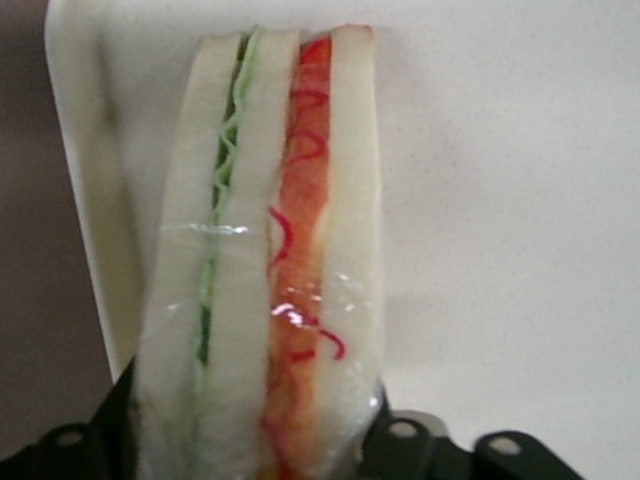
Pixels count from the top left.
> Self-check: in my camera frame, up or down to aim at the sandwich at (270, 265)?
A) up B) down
A)
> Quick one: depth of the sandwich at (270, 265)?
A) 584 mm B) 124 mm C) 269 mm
B)
